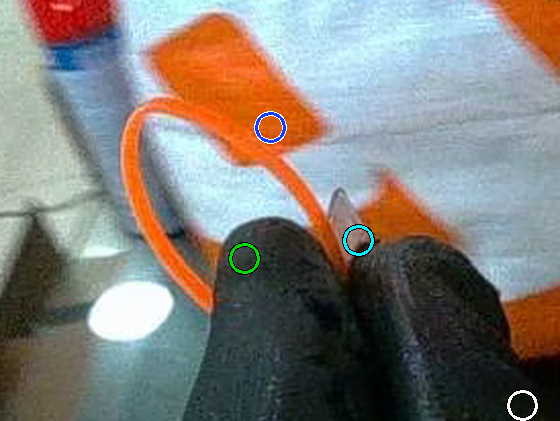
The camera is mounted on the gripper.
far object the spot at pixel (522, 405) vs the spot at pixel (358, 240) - the spot at pixel (358, 240)
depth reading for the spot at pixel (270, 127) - 11 inches
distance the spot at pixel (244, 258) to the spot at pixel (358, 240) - 1 inch
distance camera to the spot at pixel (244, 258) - 3 inches
